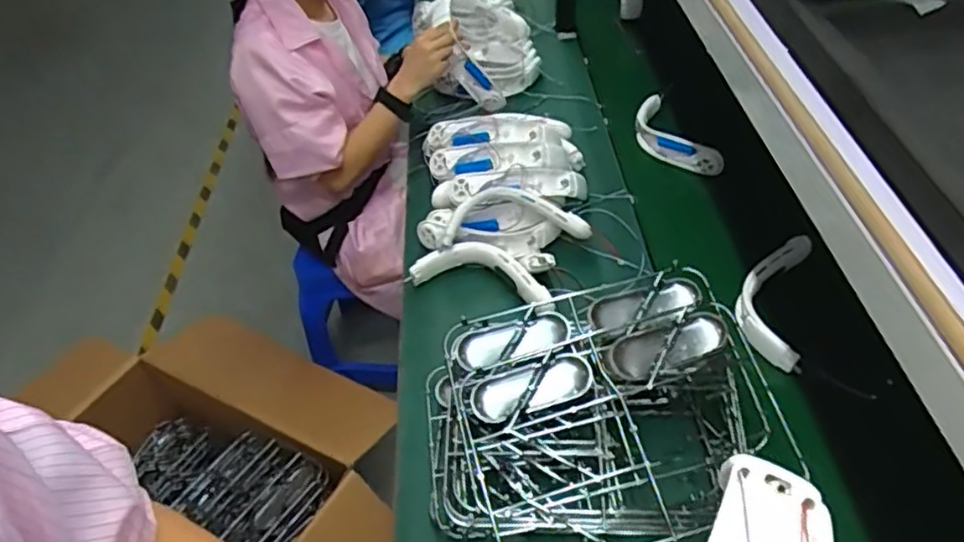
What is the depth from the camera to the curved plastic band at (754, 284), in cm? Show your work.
Edges: (798, 235), (784, 372)
Real size across the line of sight ≈ 19.1 cm
Size in the image = √((798 − 784)² + (372 − 235)²) = 138 px
Focal length ≈ 650 px
Depth = focal length × real size ÷ size in the image = 650 × 19.1 ÷ 138 = 90.0 cm
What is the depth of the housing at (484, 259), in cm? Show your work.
Edges: (409, 267), (551, 297)
Real size across the line of sight ≈ 21.5 cm
Size in the image = √((551 − 409)² + (297 − 267)²) = 145 px
Depth = focal length × real size ÷ size in the image = 650 × 21.5 ÷ 145 = 96.4 cm
